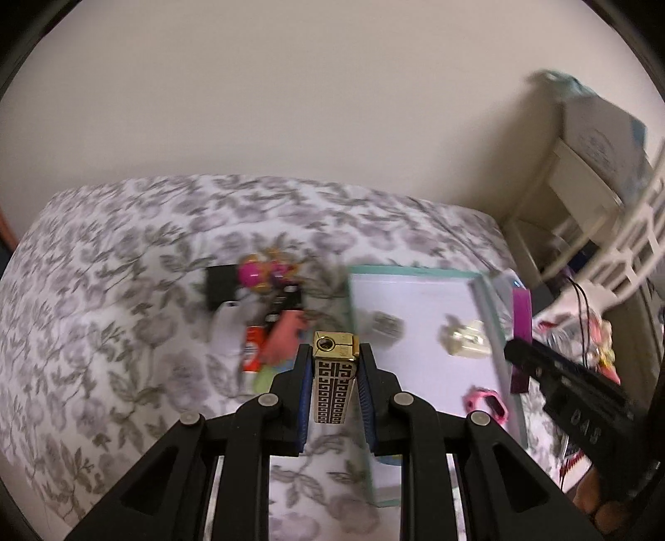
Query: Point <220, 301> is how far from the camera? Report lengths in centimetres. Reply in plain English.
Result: Around 28.6 cm.
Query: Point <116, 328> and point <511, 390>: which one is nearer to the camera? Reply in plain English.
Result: point <511, 390>
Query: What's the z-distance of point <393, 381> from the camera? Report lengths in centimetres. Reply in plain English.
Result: 9.4 cm or so.
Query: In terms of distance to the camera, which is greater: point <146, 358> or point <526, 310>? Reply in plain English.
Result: Point <146, 358> is further away.
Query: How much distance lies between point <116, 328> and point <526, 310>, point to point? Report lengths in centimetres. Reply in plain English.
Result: Somewhere around 46.1 cm.
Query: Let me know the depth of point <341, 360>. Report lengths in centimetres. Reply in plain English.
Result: It's about 11.2 cm away.
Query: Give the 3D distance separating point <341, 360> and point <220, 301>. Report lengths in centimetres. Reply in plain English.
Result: They're about 22.3 cm apart.
